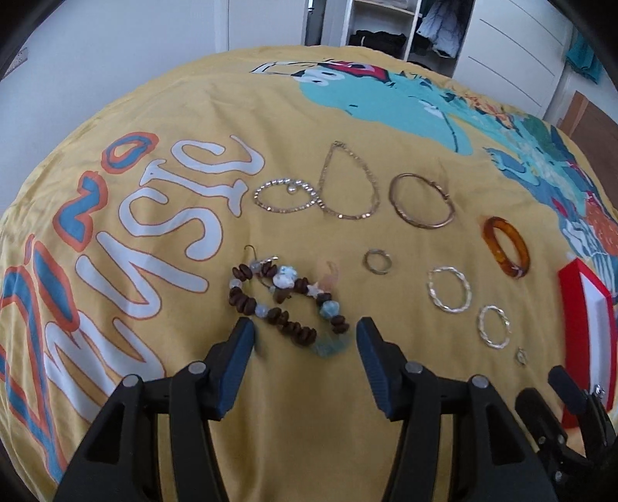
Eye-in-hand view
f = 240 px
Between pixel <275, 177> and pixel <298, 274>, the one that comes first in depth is pixel <298, 274>.
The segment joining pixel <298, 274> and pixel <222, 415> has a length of 10.0 cm.
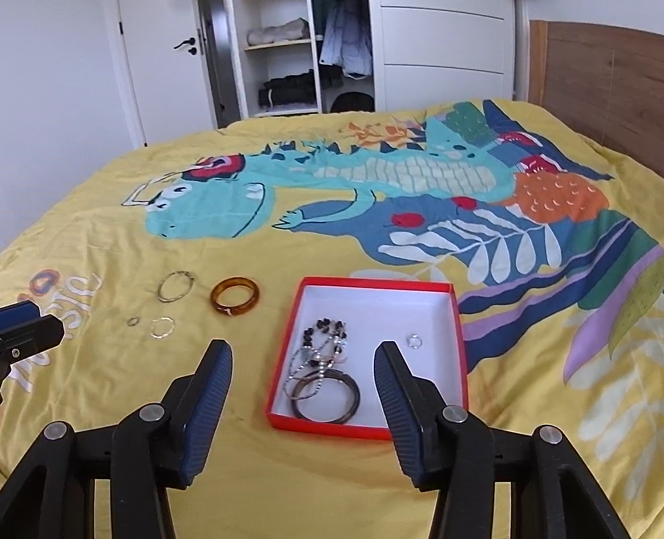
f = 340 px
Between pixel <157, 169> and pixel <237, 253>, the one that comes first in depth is pixel <237, 253>.
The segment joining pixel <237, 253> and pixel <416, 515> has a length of 48.9 cm.
